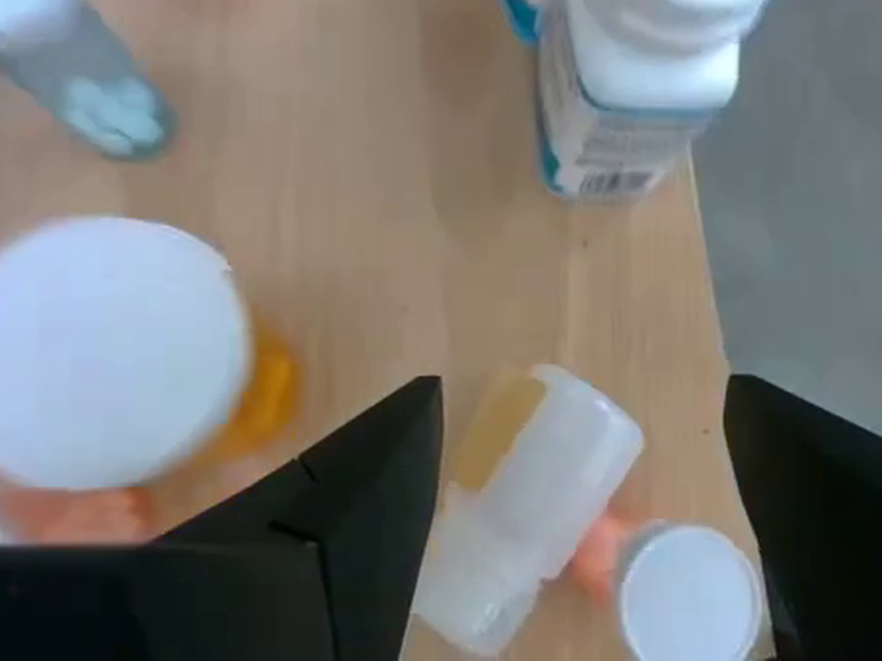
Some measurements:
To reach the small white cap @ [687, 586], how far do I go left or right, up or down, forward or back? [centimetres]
Right 1.7 cm, then down 3.3 cm, then back 0.5 cm.
